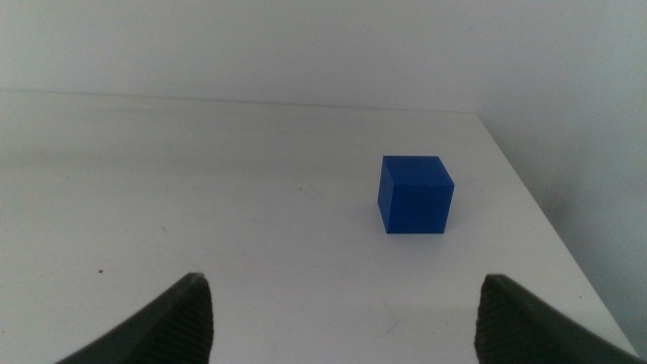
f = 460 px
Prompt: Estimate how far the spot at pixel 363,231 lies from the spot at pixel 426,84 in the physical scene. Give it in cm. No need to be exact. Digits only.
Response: 31

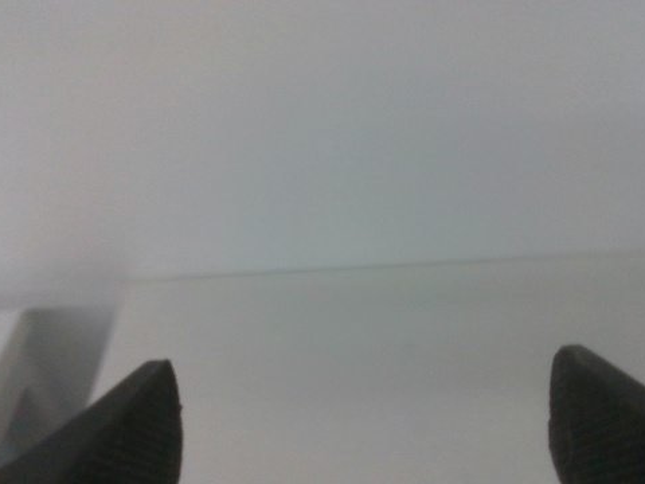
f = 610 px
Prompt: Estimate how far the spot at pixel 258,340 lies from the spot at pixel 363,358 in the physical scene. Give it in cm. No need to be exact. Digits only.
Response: 11

